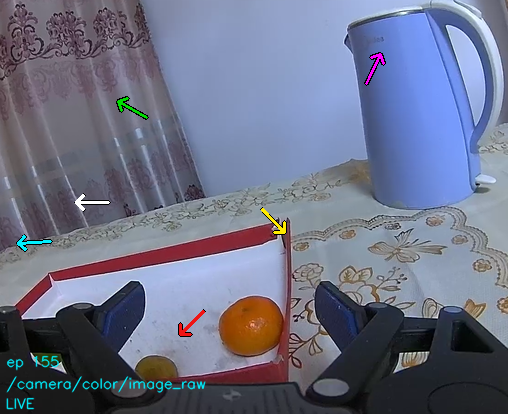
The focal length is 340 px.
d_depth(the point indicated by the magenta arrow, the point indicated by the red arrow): 6.4cm.
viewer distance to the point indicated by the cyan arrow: 86.4cm.
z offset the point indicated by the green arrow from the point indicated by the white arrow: 18.0cm.
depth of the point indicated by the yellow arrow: 34.2cm.
